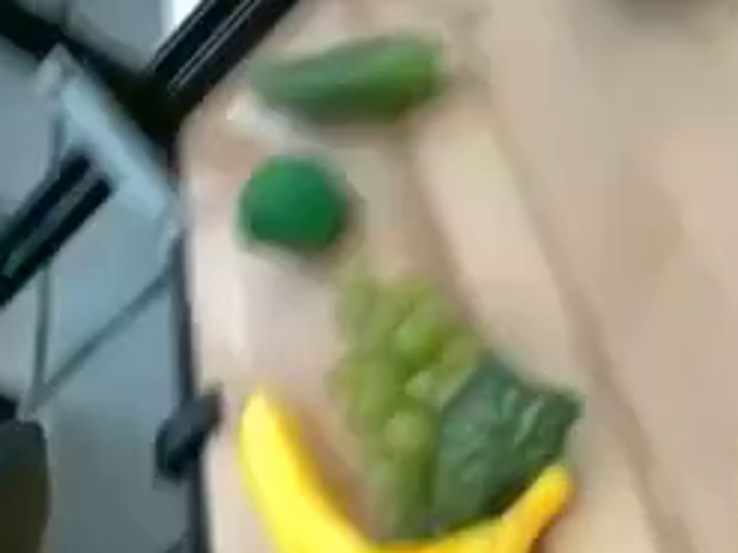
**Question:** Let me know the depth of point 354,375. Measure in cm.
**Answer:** 39.5 cm.

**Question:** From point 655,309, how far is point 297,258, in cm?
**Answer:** 22.6 cm.

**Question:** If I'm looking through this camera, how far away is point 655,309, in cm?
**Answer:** 36.0 cm.

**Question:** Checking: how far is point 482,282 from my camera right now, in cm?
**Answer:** 42.7 cm.

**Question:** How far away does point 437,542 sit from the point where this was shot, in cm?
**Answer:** 35.3 cm.

